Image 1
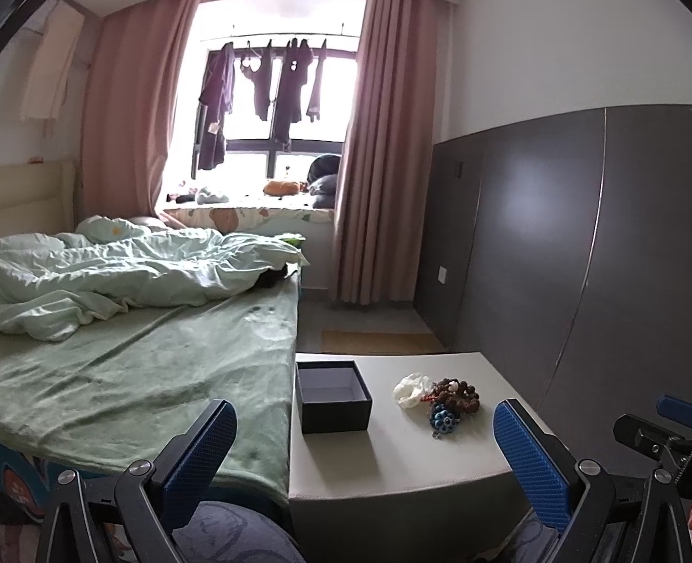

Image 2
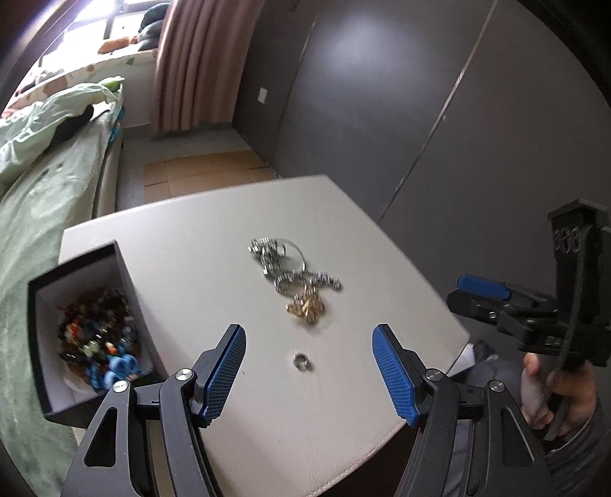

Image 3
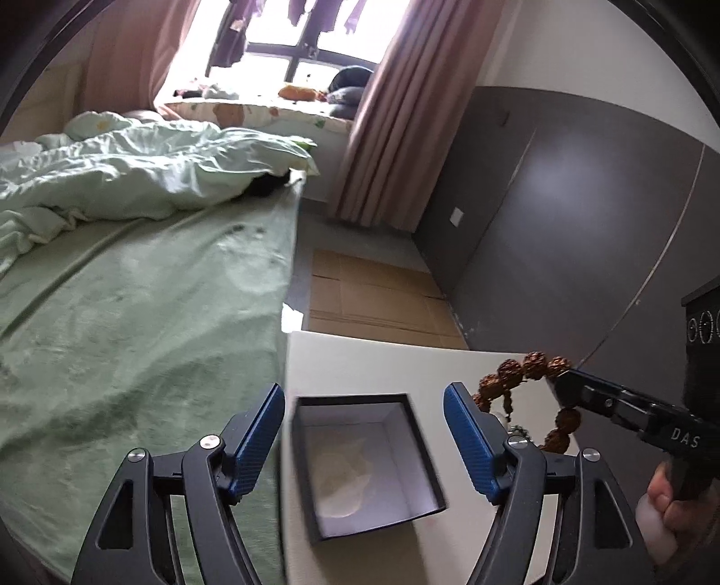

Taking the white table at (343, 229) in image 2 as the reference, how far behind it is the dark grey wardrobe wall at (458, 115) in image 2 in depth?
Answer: 0.10 metres.
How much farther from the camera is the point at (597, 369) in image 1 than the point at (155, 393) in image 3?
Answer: 0.39 metres.
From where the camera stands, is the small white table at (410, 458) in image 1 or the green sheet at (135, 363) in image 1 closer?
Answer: The small white table.
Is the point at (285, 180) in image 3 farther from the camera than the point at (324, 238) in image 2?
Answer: Yes.
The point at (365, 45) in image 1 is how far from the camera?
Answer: 1.55 metres.
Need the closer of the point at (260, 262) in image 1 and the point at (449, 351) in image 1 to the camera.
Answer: The point at (260, 262) in image 1.
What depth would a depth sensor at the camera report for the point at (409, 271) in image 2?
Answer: 0.31 metres.
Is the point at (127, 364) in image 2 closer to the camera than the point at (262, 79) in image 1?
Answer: Yes.
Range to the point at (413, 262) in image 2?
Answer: 0.68 metres.
